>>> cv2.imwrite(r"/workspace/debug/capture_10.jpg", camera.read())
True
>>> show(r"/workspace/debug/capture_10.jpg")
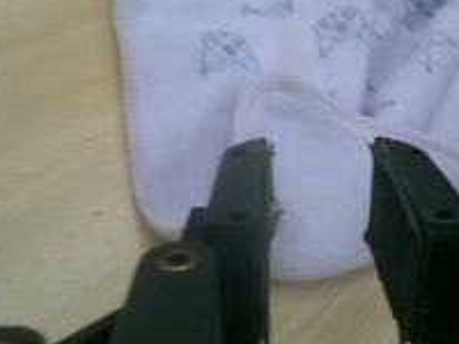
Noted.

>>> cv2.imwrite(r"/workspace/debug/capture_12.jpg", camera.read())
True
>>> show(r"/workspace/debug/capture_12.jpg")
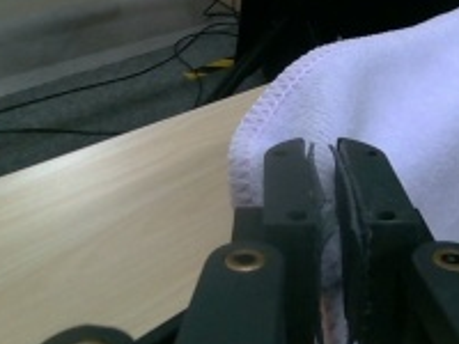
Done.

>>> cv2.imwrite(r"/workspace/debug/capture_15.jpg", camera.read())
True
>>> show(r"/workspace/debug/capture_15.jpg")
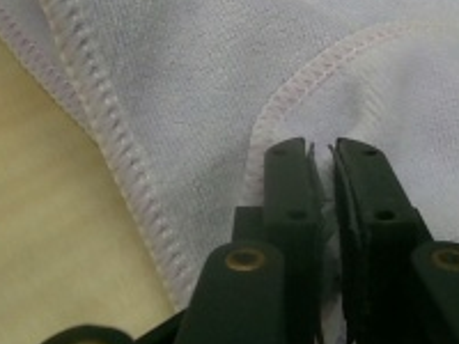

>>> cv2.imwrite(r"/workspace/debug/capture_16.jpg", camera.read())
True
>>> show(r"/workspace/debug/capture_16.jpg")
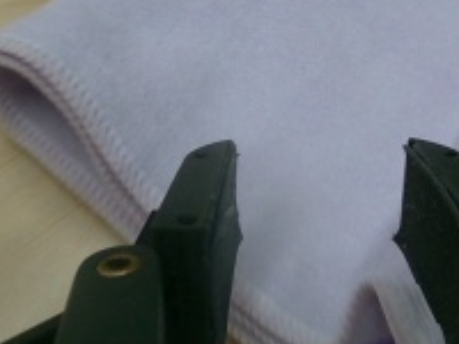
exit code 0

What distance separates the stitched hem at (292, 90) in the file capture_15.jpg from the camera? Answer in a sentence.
From where the picture was taken, the stitched hem at (292, 90) in the file capture_15.jpg is about 118 mm away.
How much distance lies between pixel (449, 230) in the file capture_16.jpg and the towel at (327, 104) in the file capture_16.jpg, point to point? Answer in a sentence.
From pixel (449, 230) in the file capture_16.jpg to the towel at (327, 104) in the file capture_16.jpg it is 107 mm.
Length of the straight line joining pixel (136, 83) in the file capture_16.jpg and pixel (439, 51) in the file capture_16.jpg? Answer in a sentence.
A string stretched from pixel (136, 83) in the file capture_16.jpg to pixel (439, 51) in the file capture_16.jpg would measure 131 mm.
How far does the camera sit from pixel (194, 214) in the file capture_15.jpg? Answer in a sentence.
Pixel (194, 214) in the file capture_15.jpg appears at a camera distance of 102 mm.
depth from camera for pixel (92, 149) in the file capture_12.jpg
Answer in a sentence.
Pixel (92, 149) in the file capture_12.jpg has a depth from the camera of 450 mm.
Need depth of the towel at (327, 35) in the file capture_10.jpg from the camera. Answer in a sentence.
The z-distance from the camera to the towel at (327, 35) in the file capture_10.jpg is 205 mm.
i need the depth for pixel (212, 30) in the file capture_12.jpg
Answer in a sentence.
The distance from the camera to pixel (212, 30) in the file capture_12.jpg is 1999 mm.
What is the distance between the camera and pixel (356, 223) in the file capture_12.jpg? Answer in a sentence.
The picture puts pixel (356, 223) in the file capture_12.jpg at a depth of 82 mm.
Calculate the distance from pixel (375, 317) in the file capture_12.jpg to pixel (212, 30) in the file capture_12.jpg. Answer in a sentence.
The straight-line distance between pixel (375, 317) in the file capture_12.jpg and pixel (212, 30) in the file capture_12.jpg is 2012 mm.
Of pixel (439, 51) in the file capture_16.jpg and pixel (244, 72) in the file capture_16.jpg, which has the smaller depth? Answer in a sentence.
Pixel (439, 51) in the file capture_16.jpg and pixel (244, 72) in the file capture_16.jpg differ in depth, and the closer of them is pixel (244, 72) in the file capture_16.jpg.
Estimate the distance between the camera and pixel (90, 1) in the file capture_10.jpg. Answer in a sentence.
In camera coordinates, pixel (90, 1) in the file capture_10.jpg has a depth of 196 mm.
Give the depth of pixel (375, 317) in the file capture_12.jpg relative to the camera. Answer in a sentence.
Pixel (375, 317) in the file capture_12.jpg sits 79 mm from the camera.
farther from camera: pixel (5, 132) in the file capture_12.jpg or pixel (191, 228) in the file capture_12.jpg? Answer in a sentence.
Comparing pixel (5, 132) in the file capture_12.jpg with pixel (191, 228) in the file capture_12.jpg, the object at greater depth is pixel (5, 132) in the file capture_12.jpg.
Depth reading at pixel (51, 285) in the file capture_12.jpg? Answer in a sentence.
Pixel (51, 285) in the file capture_12.jpg sits 349 mm from the camera.
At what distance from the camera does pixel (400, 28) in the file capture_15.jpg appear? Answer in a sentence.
The depth of pixel (400, 28) in the file capture_15.jpg is 142 mm.
